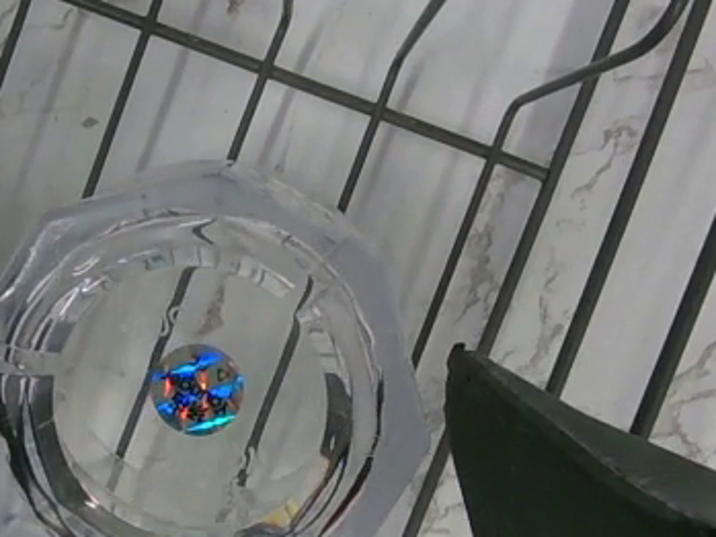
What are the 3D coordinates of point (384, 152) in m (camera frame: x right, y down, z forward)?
(0.007, -0.032, 0.223)

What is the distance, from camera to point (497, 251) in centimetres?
22.9

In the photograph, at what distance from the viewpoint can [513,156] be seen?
0.746 ft

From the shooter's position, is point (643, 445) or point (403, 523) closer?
point (643, 445)

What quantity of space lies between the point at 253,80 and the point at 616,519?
158 mm

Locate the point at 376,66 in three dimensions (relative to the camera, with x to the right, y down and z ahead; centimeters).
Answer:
(0.5, -5.5, 22.1)

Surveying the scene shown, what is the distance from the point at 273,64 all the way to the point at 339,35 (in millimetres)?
19

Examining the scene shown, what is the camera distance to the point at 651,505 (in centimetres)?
8.4

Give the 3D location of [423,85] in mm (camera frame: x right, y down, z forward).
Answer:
(17, -50, 223)

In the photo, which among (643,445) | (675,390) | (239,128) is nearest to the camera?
(643,445)

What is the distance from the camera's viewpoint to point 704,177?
0.775ft

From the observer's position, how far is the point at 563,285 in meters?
0.232

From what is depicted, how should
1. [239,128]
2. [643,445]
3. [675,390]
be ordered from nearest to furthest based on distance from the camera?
1. [643,445]
2. [239,128]
3. [675,390]

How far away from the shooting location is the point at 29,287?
4.22 inches

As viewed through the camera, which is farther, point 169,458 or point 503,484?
point 169,458

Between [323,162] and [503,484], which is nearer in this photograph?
[503,484]

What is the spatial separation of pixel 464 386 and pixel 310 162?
0.096 meters

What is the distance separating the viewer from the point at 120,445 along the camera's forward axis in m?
0.216

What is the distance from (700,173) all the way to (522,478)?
0.491ft

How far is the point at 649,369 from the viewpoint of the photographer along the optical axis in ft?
0.778

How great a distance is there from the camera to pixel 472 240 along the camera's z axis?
0.746 feet

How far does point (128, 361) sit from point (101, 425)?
19 mm

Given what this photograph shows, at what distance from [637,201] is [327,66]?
0.093m
